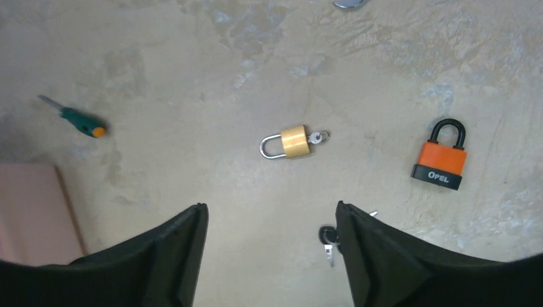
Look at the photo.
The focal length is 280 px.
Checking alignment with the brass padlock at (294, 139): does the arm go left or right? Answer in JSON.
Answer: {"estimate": "right"}
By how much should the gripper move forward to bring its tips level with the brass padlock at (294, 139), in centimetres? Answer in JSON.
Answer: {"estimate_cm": 16.6}
